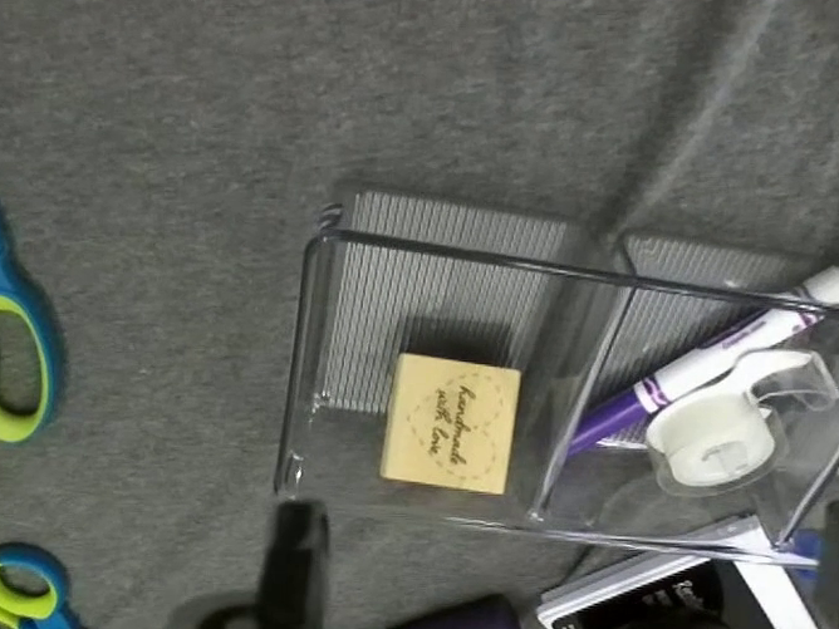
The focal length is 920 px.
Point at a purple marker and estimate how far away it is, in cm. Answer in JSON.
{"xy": [833, 284], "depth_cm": 36.6}
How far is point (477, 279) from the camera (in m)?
0.370
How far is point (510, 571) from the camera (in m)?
0.484
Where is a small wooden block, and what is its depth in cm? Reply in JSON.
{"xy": [452, 403], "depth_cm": 37.4}
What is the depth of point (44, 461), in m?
0.430
